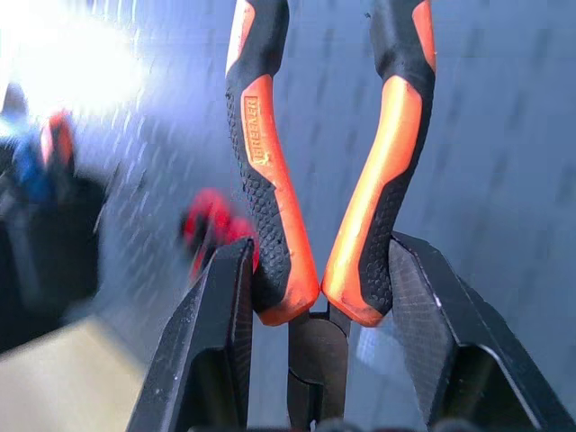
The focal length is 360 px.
### Which one's further back, the spot at <173, 143> or the spot at <143, 275>?
spot at <143, 275>

### Which one's further back, the spot at <146, 176> or the spot at <180, 147>?
spot at <146, 176>

### Which one's further back, the spot at <352, 136> or the spot at <112, 48>?
spot at <112, 48>

### The spot at <146, 176> from the spot at <173, 143>, distance? Give it in centimeters. Digits only.
5.6

